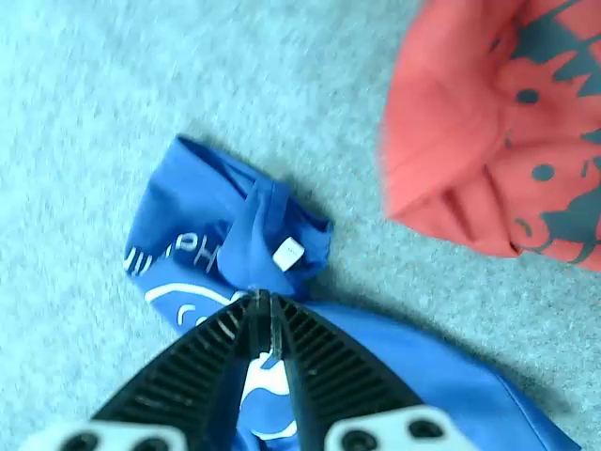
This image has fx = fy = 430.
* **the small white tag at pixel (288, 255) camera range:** 0.245 m.
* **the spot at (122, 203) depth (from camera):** 0.327 m.
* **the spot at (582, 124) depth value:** 0.209 m.
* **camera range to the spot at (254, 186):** 0.258 m.
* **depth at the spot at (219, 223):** 0.276 m.
